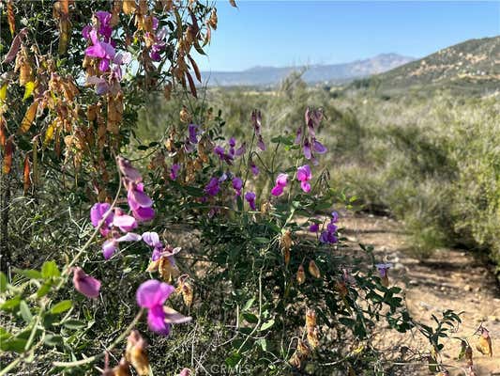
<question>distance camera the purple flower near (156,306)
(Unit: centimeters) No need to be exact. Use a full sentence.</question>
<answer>The distance between the lens and the purple flower near (156,306) is 39 cm.</answer>
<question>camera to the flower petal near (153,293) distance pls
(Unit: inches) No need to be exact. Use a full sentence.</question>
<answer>From where the picture was taken, the flower petal near (153,293) is about 15 in away.</answer>
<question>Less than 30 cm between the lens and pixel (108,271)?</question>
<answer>no</answer>
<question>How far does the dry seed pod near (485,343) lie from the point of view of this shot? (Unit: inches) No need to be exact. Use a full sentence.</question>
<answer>Seen from the camera, the dry seed pod near (485,343) lies at a depth of 22 in.</answer>
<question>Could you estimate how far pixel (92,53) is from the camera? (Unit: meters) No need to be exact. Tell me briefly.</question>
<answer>Pixel (92,53) lies at roughly 0.53 m from the camera.</answer>
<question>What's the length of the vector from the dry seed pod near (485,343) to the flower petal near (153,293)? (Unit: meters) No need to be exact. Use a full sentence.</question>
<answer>The straight-line distance between the dry seed pod near (485,343) and the flower petal near (153,293) is 0.30 m.</answer>
